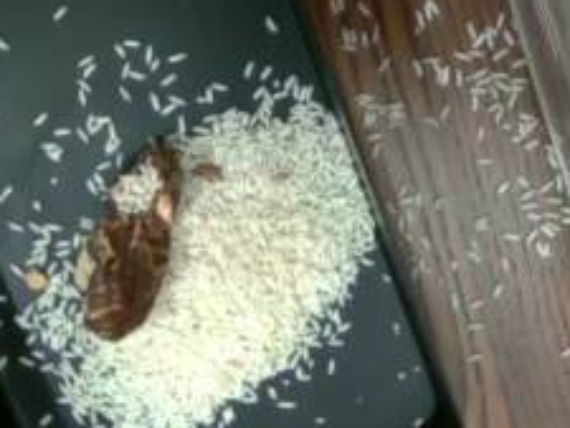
I want to know how far the spot at pixel 464,350 is from the camera. Use centimetres.
32.0 cm
Let me check the distance from the spot at pixel 274,138 to the spot at pixel 462,297. Use centimetres.
9.3 cm
what depth is the spot at pixel 186,267 at
Use centimetres.
31.3 cm
Can you tell how far the spot at pixel 317,143 is from the camera in centimetres?
30.2 cm
I want to know how far the spot at pixel 462,297 is from the camera. Use centimetres.
31.4 cm
I want to know how far the spot at pixel 490,350 is from the camera. Use centimetres.
31.9 cm
